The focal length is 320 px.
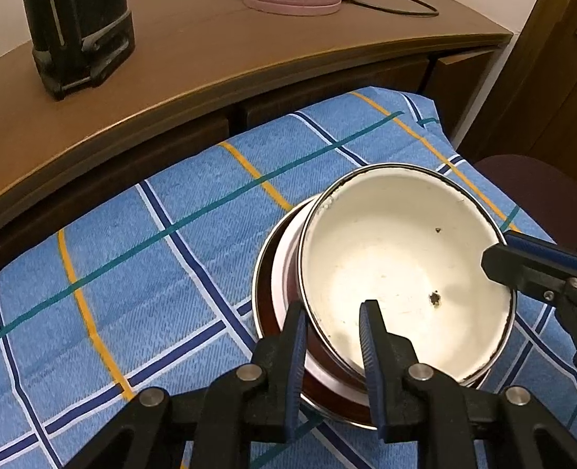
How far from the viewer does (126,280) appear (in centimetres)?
19.4

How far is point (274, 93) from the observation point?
304 mm

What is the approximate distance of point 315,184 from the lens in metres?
0.25

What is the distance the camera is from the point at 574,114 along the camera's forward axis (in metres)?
0.59

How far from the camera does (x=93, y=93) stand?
234 millimetres

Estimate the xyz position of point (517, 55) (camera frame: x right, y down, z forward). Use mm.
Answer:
(531, -431, 534)

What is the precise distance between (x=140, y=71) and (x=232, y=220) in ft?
0.58

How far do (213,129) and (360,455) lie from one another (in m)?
0.28

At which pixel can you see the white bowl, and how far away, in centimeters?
[390, 264], 16.5 centimeters

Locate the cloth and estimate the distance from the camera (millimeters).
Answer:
[91,259], 199 millimeters

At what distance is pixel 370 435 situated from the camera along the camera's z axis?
156 millimetres

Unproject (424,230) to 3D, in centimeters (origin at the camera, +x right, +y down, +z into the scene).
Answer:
(7.3, -0.2, 16.4)

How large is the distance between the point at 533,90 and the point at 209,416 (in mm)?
955

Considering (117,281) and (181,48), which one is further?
(181,48)

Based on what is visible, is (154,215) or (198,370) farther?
(154,215)

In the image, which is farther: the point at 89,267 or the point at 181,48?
the point at 181,48

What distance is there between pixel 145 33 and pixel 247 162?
23.4 centimetres

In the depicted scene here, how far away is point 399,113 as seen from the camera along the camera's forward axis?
309 millimetres

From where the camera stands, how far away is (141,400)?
69mm
